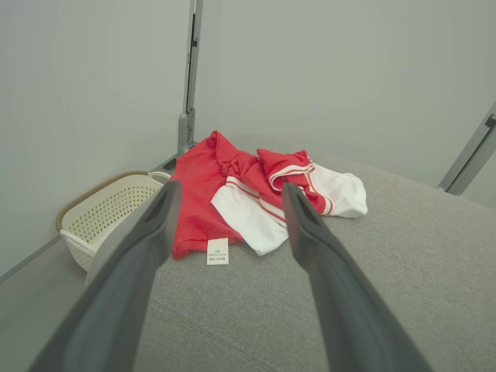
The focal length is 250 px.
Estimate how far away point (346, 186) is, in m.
0.416
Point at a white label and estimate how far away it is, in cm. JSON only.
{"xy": [217, 244], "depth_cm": 30.9}
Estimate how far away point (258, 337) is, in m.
0.249
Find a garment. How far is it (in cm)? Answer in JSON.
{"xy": [231, 180], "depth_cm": 39.3}
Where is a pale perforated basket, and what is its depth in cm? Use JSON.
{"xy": [91, 216], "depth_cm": 67.2}
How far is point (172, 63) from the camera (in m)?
0.821
